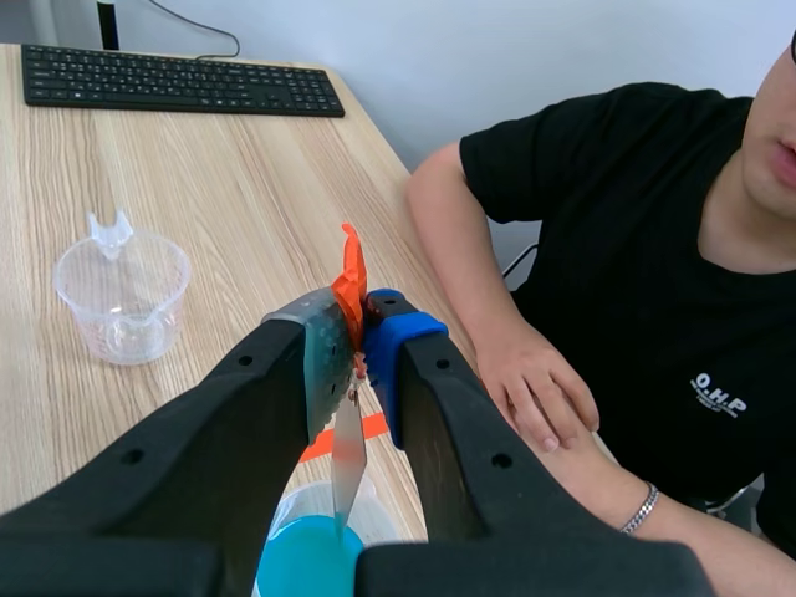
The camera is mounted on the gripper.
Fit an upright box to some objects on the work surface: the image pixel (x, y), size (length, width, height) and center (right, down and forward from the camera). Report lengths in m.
1. clear plastic cup: [123, 289]; [0.101, 0.090, 0.086]; [-0.224, 0.001, 0.411] m

